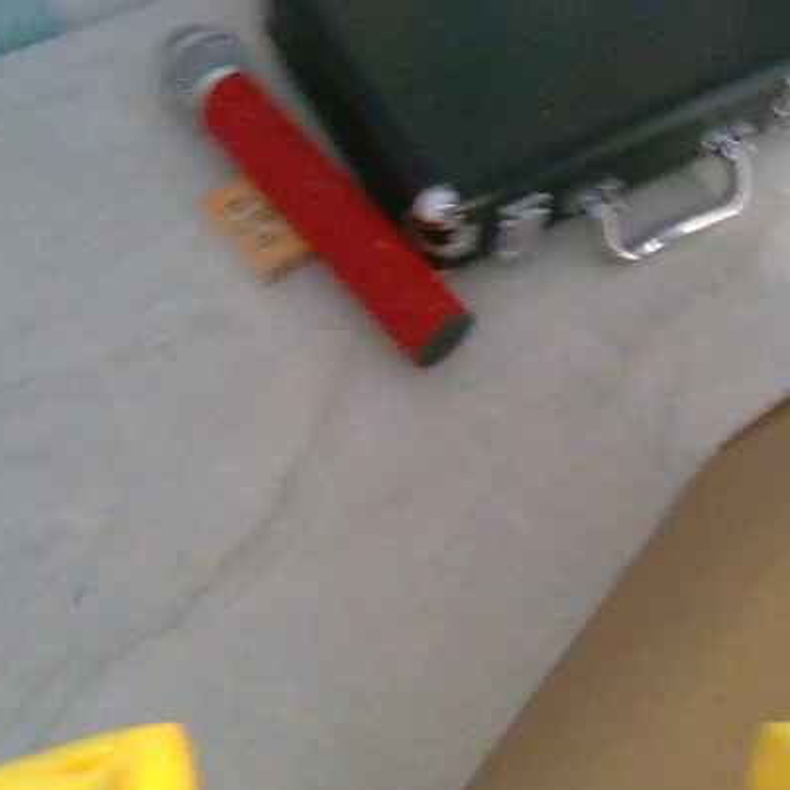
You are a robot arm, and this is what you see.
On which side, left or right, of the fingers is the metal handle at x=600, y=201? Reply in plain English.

Hmm, right.

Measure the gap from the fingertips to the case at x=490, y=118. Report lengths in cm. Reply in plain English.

approx 35.7cm

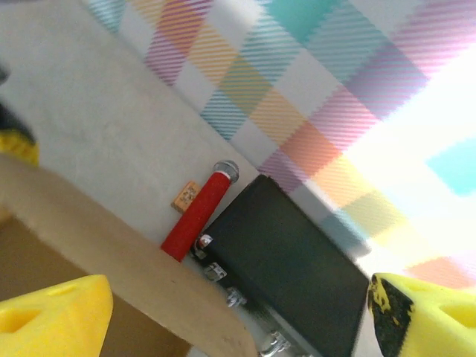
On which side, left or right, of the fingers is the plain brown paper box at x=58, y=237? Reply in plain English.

Hmm, left.

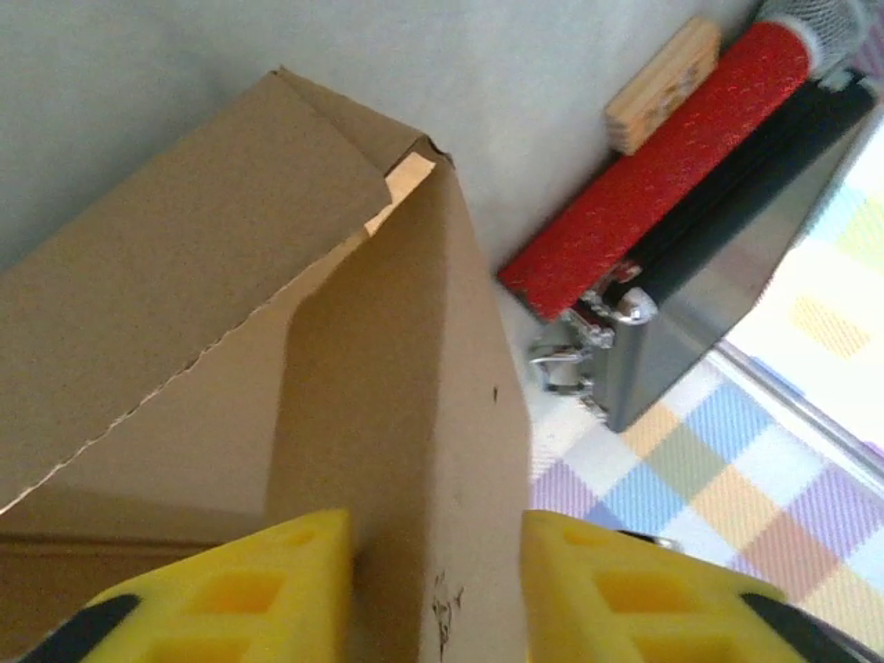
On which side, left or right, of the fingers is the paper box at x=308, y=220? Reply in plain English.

Hmm, left.

